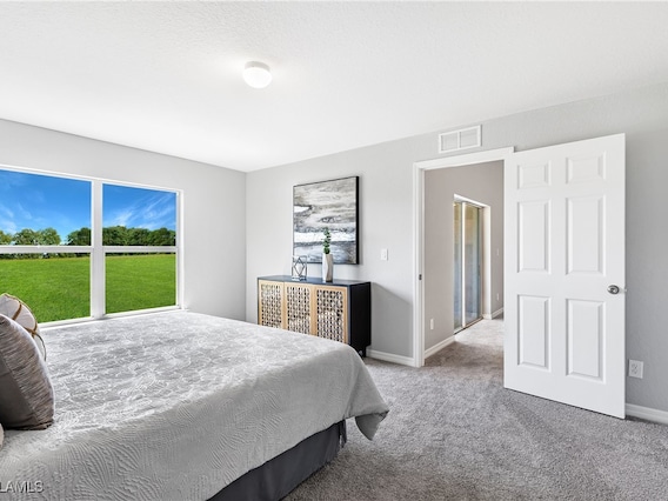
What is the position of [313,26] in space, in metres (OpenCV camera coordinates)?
(-0.11, -1.18, 1.85)

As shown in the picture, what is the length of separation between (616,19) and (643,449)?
2439 mm

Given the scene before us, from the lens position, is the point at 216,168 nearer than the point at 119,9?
No

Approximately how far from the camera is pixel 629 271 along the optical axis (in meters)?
2.55

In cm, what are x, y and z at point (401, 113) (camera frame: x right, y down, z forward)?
(59, -119, 303)

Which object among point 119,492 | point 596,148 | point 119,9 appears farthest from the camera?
point 596,148

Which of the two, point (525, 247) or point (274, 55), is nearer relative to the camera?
point (274, 55)

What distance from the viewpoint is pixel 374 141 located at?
384cm

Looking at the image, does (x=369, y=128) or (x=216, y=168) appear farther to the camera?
(x=216, y=168)

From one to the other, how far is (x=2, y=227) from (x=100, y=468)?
3426 millimetres

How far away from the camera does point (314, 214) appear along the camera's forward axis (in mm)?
4418

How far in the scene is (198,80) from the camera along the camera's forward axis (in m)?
2.44

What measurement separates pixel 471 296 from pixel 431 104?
372 centimetres

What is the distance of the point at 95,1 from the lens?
1.68 m

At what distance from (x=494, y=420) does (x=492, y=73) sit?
2392 mm

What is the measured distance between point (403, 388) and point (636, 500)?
63.6 inches

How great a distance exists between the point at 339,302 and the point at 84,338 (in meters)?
2.19

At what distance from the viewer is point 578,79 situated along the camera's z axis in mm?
2402

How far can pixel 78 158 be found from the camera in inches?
143

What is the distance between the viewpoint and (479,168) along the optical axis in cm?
553

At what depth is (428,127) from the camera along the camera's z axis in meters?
3.38

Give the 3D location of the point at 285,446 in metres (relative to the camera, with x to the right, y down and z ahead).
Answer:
(-0.22, 0.88, 1.58)

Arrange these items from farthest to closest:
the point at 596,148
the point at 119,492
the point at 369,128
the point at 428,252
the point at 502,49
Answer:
the point at 428,252 > the point at 369,128 > the point at 596,148 > the point at 502,49 > the point at 119,492
